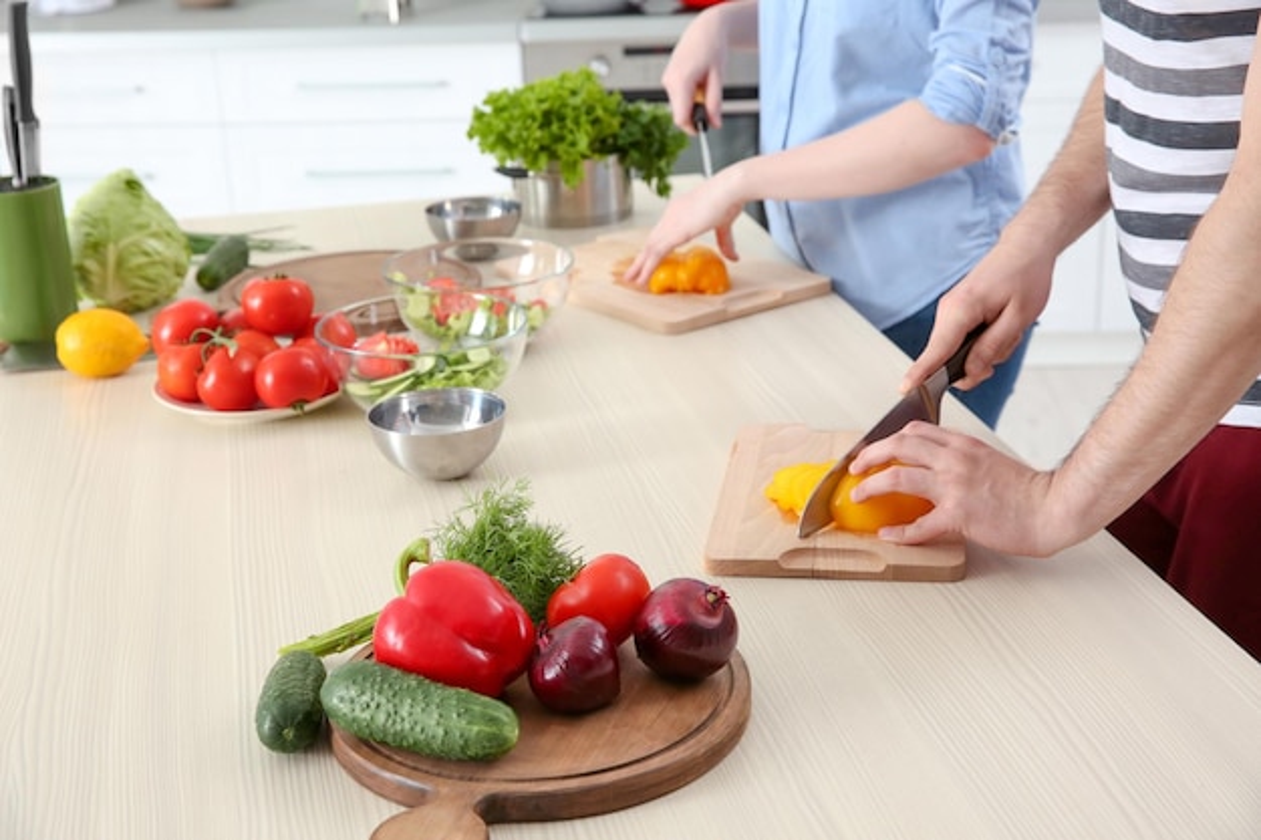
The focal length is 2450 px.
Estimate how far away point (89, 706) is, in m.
1.82
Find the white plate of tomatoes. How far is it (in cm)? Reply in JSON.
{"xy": [244, 355], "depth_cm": 230.0}
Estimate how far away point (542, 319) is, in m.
2.52
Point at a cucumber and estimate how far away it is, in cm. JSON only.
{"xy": [417, 714], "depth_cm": 170.0}
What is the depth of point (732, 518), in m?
2.03
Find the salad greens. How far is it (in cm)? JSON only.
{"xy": [577, 129], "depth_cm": 282.5}
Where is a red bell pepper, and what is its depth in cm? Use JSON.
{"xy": [456, 629], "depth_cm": 173.4}
